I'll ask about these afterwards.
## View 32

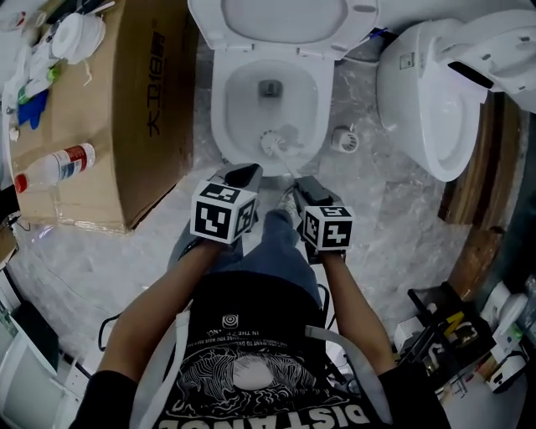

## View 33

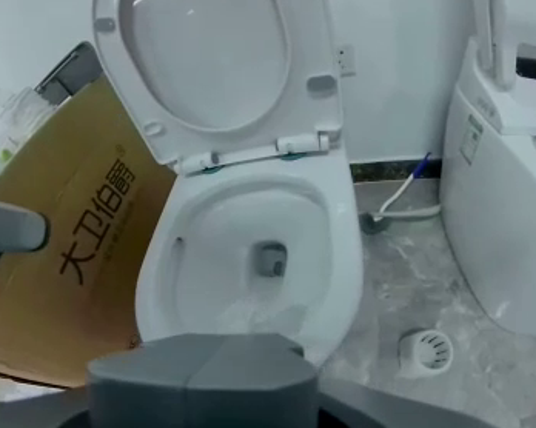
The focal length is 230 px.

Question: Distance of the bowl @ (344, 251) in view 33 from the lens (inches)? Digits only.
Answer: 11.6

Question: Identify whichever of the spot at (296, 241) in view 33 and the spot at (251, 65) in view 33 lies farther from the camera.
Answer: spot at (296, 241) in view 33

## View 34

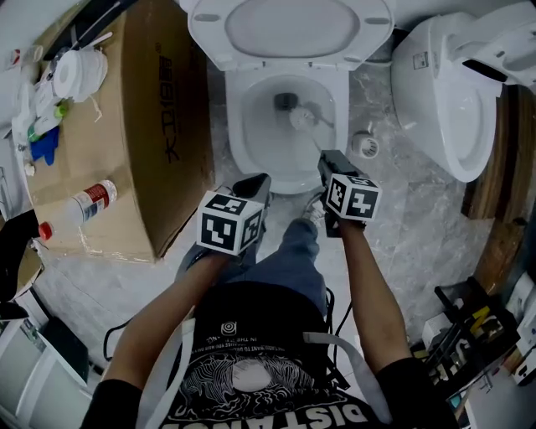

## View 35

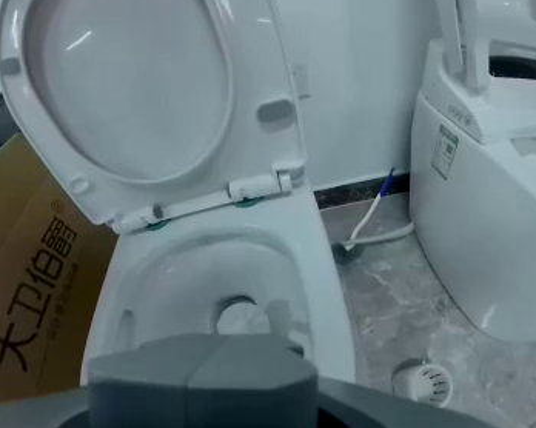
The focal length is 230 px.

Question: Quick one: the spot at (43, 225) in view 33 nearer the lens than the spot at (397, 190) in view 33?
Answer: yes

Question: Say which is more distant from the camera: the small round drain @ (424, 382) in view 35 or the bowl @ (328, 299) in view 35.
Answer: small round drain

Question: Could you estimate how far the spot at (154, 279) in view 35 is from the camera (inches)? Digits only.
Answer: 14.1

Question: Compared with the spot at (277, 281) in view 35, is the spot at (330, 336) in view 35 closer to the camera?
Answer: yes

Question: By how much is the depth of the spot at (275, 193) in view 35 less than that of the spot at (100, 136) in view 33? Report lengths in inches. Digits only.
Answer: 6.2

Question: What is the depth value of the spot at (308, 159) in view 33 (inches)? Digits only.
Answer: 16.7

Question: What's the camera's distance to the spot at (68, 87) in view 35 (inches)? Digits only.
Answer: 8.5

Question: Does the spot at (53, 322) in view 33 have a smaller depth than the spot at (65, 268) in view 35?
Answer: yes

